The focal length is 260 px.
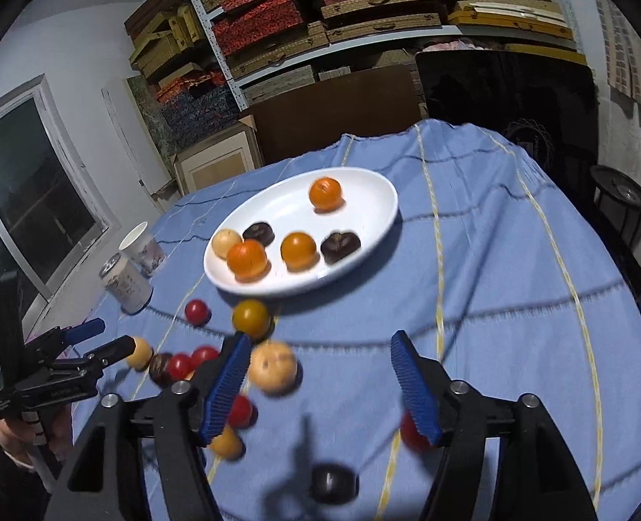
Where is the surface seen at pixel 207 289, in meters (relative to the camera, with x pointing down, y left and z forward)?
(0.038, 0.150, 0.326)

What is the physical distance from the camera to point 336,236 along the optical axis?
0.267m

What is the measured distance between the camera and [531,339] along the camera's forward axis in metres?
0.145

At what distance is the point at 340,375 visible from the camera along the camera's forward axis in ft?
0.615

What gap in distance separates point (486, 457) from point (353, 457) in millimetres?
88

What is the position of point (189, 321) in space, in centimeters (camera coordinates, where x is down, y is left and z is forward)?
(6.8, 14.9, 26.8)

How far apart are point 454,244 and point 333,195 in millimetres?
173

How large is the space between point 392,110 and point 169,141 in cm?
140.4

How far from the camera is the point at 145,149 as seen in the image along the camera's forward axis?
127.8cm

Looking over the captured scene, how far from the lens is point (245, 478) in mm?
139

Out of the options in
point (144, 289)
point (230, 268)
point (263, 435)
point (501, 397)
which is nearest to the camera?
point (501, 397)

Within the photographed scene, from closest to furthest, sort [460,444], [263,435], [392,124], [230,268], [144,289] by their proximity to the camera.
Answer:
[460,444] < [263,435] < [230,268] < [144,289] < [392,124]

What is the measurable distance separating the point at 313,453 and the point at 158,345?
0.243 m

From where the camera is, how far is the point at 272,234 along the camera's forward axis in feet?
1.139

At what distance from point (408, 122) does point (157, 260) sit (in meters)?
1.158

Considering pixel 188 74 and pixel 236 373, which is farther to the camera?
pixel 188 74

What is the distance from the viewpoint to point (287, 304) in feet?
0.857

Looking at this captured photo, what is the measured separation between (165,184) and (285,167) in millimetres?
1306

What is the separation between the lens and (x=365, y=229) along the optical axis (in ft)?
0.992

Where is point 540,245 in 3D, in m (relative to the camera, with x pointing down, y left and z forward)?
(-0.017, -0.219, 0.194)

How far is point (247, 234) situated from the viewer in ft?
1.106

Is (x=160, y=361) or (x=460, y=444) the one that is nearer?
(x=460, y=444)

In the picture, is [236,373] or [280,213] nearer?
[236,373]
